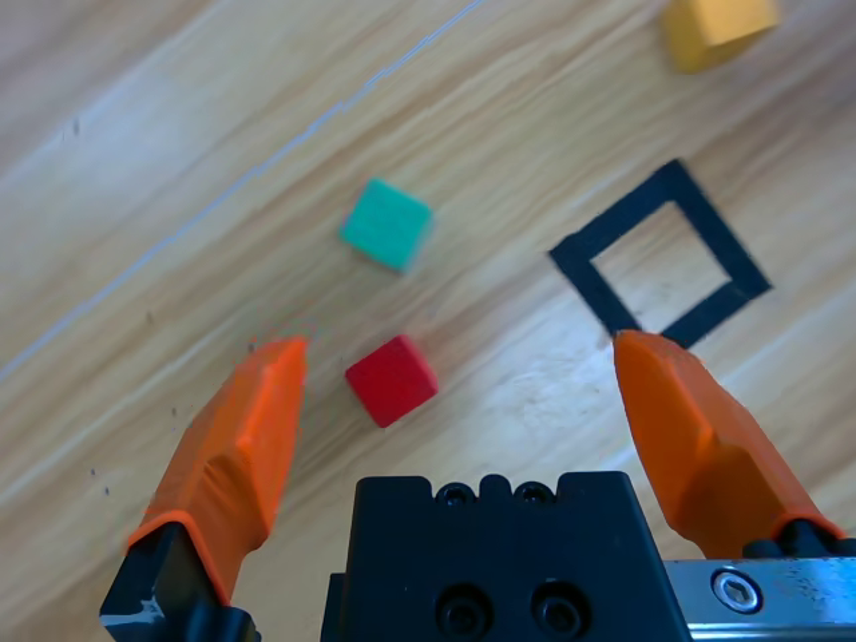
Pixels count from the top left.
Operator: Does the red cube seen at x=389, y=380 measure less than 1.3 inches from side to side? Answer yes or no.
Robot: No
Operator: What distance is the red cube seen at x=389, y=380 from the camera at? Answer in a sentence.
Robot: By my estimate, the red cube seen at x=389, y=380 is 11.8 inches from the camera.
